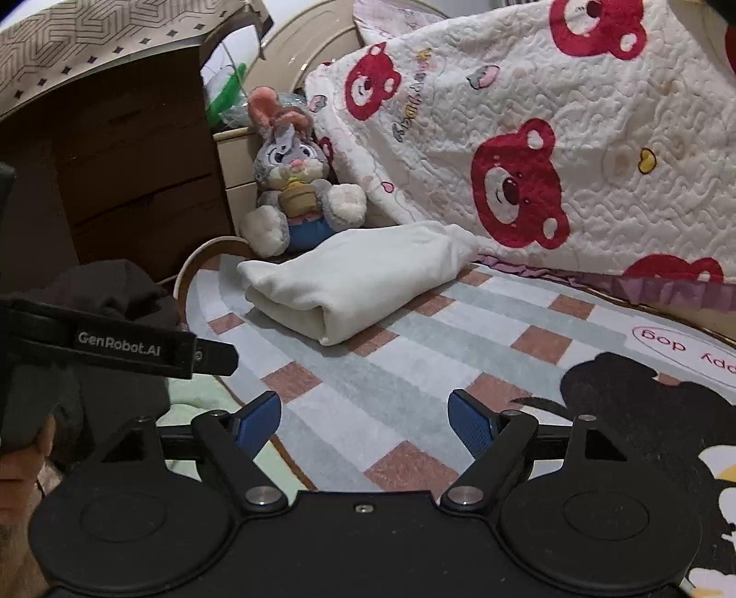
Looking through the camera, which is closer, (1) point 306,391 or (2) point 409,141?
(1) point 306,391

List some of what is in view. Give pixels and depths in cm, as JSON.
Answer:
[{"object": "white cloth", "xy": [364, 276], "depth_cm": 47.7}]

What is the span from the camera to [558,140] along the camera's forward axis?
0.46 metres

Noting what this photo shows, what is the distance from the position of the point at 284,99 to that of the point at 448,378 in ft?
2.91

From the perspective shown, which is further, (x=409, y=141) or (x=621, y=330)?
(x=409, y=141)

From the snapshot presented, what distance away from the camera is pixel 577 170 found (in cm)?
45.1

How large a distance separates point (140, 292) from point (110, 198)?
10.44 inches

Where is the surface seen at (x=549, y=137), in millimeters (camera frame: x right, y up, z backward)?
(316, 315, -468)

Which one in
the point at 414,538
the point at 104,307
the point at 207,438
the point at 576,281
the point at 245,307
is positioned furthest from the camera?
the point at 245,307

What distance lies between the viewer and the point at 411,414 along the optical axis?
342 mm

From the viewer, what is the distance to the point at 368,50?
2.426 feet

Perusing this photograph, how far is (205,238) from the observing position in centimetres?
66.3

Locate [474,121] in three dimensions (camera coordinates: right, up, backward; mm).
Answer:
(214, 393, -571)

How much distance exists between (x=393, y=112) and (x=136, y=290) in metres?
0.68

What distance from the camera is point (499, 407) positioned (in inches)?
12.98

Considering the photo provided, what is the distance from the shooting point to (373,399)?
369 millimetres

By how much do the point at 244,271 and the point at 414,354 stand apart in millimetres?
301

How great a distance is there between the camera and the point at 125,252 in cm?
55.2
